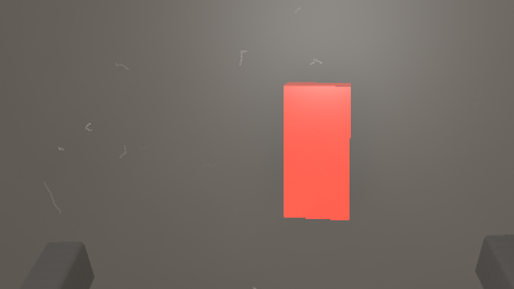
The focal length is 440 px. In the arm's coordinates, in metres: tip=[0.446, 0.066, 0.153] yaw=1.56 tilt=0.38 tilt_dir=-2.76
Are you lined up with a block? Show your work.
Block: pixel (316, 150)
Spot straight below the gripper: (311, 165)
Gap right in the image ≈ 0.002 m
Gap up in the image ≈ 0.007 m
Image right, in the arm's axes = (cos(yaw), sin(yaw)) = (cos(1.56), sin(1.56)) = (0.011, 1.000)
Image up, in the arm's axes = (-sin(yaw), cos(yaw)) = (-1.000, 0.011)
Move = gap right * image right + gap up * image up = 0.002 * (0.011, 1.000) + 0.007 * (-1.000, 0.011) = (-0.007, 0.002) m
Goal = tip + move = (0.446, 0.066) + (-0.007, 0.002) = (0.439, 0.068) m
Length of the move = sqrt((-0.007)^2 + 0.002^2) = 0.007 m
Lined up (within 0.02 m)? 0.007 < 0.02, so yes
